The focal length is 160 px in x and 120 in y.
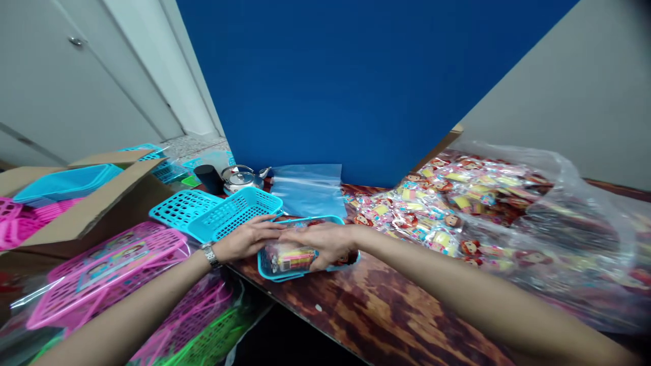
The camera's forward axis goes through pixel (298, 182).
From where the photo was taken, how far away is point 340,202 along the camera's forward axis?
1.792ft

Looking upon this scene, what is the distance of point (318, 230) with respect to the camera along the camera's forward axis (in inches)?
10.67

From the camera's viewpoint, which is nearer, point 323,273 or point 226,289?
point 323,273

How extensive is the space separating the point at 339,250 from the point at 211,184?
1.536 feet

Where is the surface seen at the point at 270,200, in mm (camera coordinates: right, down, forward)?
(-80, 71, 465)

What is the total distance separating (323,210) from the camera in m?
0.517

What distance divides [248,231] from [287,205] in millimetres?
254

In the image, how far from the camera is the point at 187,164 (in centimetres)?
66.4

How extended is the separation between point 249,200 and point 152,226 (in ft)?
0.948

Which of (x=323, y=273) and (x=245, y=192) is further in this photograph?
(x=245, y=192)

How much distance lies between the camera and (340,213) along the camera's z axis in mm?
510

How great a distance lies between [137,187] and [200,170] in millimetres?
448

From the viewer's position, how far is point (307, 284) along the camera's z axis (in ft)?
1.167

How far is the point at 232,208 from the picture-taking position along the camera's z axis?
1.509 feet

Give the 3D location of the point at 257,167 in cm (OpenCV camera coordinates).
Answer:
(-14.2, -6.7, 55.6)

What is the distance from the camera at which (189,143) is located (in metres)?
1.904

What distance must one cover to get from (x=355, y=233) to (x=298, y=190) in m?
0.359

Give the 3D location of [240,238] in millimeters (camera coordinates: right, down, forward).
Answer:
(-99, 128, 271)

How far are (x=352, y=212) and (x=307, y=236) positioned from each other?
29.8 centimetres

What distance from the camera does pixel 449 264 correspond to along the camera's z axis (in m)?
0.182
